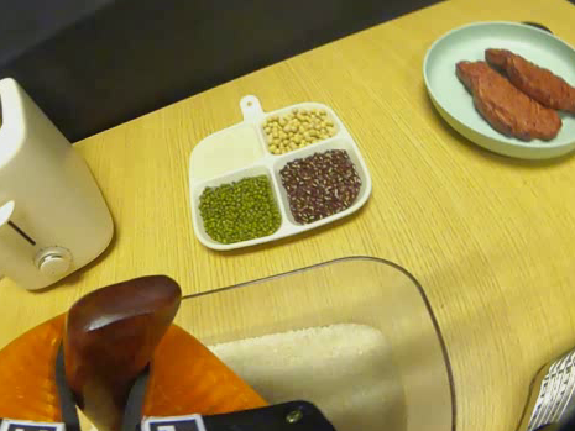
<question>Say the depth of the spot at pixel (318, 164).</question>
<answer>approximately 36.9cm</answer>
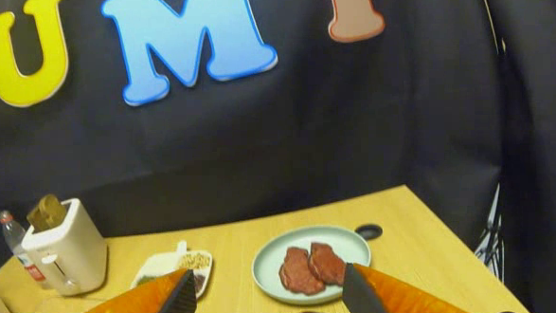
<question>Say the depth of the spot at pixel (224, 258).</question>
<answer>approximately 57.4cm</answer>
